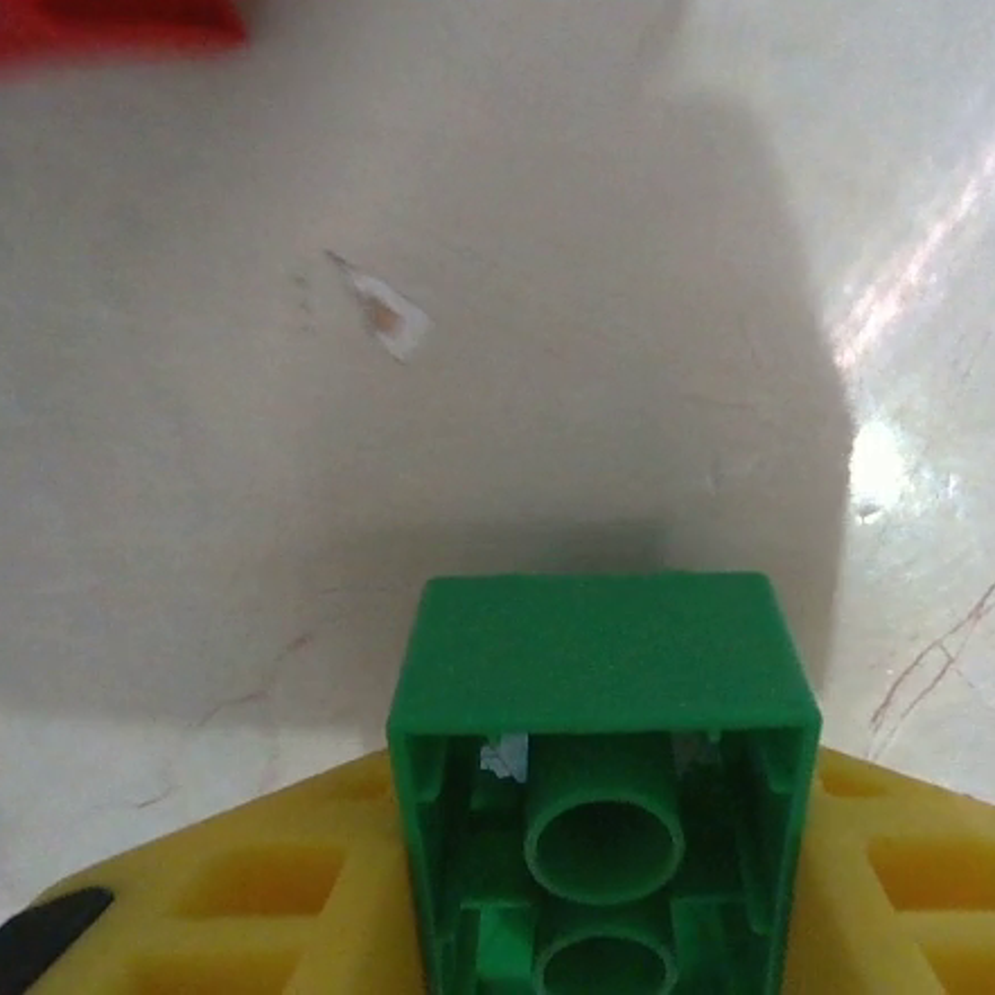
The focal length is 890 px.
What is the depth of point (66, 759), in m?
0.103
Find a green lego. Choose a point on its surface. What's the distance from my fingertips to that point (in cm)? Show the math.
Where the fingertips would meet: pixel (601, 791), depth ≈ 9.3 cm
Green lego: pixel (544, 707), depth ≈ 7.0 cm
Ahead = object depth - fingertip depth = 7.0 - 9.3 = -2.3 cm
Right of the fingertips ≈ -0.5 cm
Down from the fingertips ≈ -1.5 cm
Distance = sqrt(ahead^2 + right^2 + down^2) = sqrt((-2.3)^2 + (-0.5)^2 + (-1.5)^2) = 2.8 cm
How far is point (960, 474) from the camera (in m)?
0.090
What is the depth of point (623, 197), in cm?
7.8
